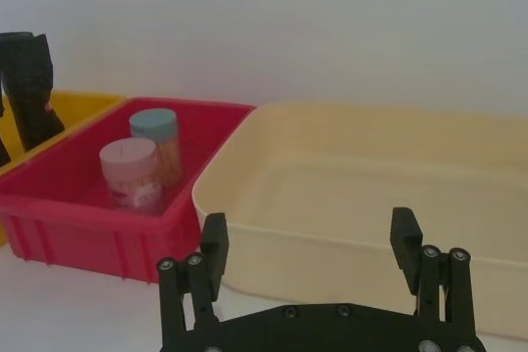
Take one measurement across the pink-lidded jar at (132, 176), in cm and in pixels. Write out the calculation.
Real span: about 4.5 cm
Edges: (107, 179), (158, 174)
Span in the image = sqrt((158 - 107)^2 + (179 - 174)^2) = 51 px
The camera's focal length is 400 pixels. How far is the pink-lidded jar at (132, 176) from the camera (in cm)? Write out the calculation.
Distance from the camera = focal length * real span / span in the image = 400 * 4.5 / 51 = 35.3 cm
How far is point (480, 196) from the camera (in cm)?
43.9
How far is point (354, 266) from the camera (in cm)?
26.2
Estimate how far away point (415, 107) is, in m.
0.513
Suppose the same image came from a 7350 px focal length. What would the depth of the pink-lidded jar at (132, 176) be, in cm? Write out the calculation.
Distance from the camera = focal length * real span / span in the image = 7350 * 4.5 / 51 = 648.5 cm
